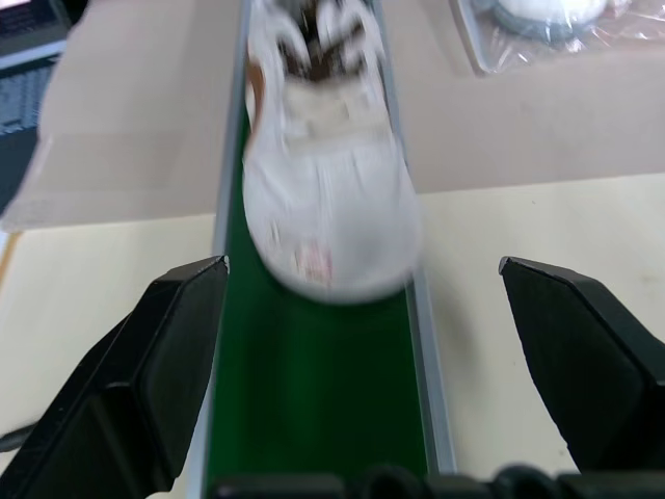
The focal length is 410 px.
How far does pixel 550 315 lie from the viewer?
84 millimetres

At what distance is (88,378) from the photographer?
0.060 metres

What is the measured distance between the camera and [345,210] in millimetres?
164

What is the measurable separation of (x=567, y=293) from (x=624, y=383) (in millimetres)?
19

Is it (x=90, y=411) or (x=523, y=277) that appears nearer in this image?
(x=90, y=411)

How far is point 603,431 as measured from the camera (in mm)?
68

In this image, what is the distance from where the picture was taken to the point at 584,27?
29.5cm

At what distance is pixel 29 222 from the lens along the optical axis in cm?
26.3

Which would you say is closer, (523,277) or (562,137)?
(523,277)

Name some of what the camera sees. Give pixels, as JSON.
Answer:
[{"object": "white sneaker", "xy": [329, 203]}]

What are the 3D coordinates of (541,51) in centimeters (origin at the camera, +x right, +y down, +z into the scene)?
(15.4, -14.7, 29.5)

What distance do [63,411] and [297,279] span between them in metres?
0.106

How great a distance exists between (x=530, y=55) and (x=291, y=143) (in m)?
0.222

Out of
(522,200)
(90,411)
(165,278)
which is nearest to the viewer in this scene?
(90,411)

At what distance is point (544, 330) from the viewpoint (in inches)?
3.38

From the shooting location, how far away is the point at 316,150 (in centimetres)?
17.3

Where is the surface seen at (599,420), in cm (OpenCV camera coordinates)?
(4.6, 2.9, 6.9)

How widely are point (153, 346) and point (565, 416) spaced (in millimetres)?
75
